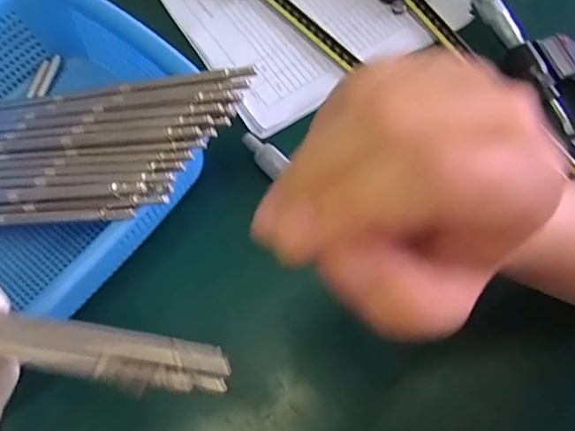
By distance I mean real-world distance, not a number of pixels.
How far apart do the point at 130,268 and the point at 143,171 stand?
100mm

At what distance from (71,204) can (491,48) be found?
33.5 centimetres

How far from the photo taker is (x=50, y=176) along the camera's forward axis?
13.45 inches

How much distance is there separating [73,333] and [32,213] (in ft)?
0.47

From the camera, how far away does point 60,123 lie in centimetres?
35.5

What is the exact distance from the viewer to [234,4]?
45.2 centimetres

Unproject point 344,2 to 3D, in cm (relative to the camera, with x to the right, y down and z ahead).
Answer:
(4.9, -18.3, 45.1)

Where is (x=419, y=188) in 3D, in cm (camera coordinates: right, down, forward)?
(3.1, -0.6, 12.4)

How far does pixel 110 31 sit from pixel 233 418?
0.28 m

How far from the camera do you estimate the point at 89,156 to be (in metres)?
0.34

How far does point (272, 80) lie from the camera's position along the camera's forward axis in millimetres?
423

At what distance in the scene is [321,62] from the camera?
0.42 m

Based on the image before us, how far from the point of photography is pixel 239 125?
1.353 feet

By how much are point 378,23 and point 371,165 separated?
1.161 ft

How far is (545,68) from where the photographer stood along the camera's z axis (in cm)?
39.8

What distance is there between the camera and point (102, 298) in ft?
1.24

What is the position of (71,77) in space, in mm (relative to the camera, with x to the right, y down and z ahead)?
(-181, -115, 441)
